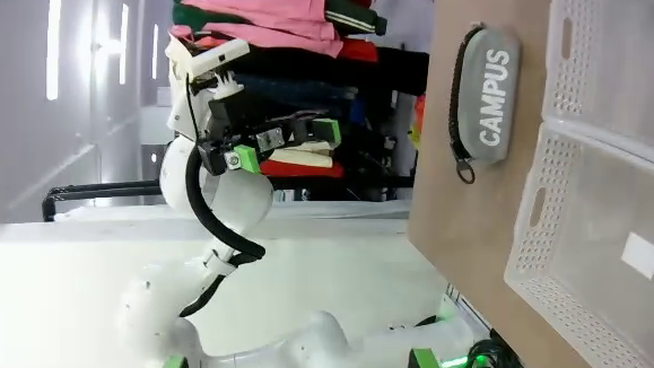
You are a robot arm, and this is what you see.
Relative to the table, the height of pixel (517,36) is 0.0 centimetres.
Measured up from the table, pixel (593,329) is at 2.9 centimetres.
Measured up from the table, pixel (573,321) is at 4.5 centimetres.
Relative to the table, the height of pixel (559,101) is 5.2 centimetres.
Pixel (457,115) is 8.9 centimetres above the table.
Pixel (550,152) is 4.9 centimetres above the table.
